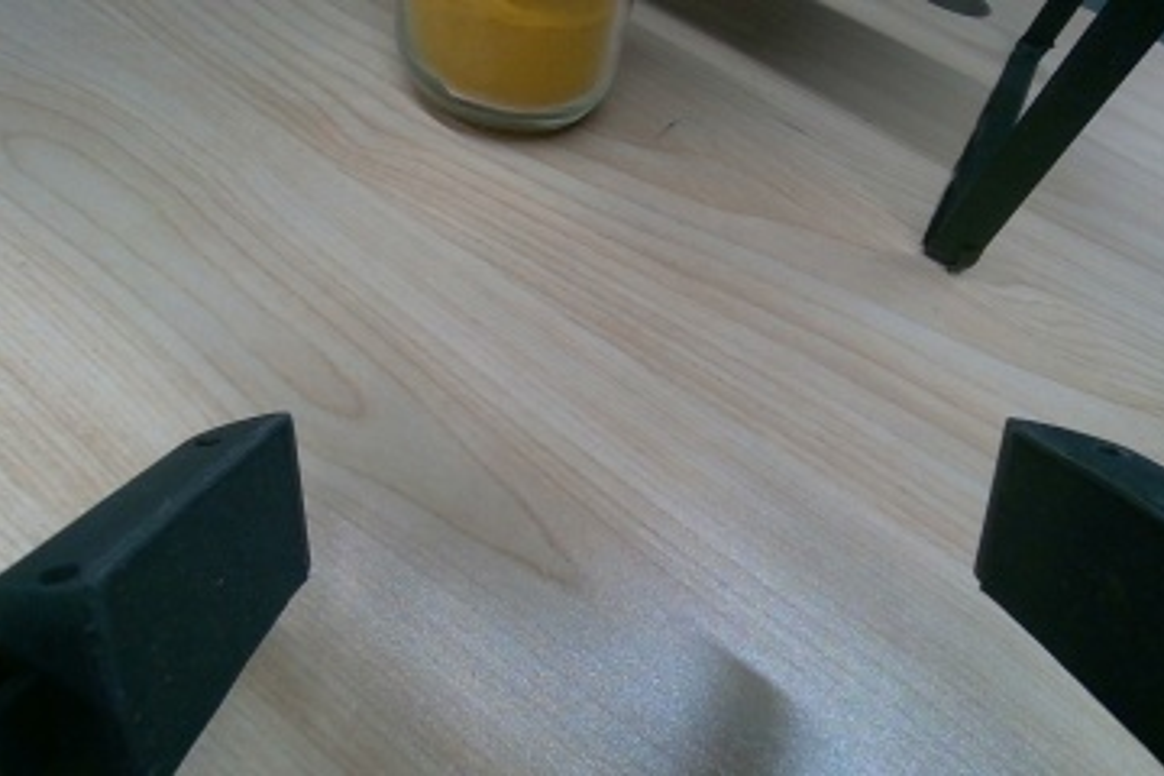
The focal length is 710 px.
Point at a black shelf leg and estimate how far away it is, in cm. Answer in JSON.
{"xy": [1007, 153], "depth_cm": 10.6}
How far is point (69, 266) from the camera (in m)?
0.082
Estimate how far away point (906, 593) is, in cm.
8.0
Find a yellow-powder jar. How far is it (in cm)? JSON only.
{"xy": [512, 53], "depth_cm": 10.3}
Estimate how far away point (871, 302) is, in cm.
11.2
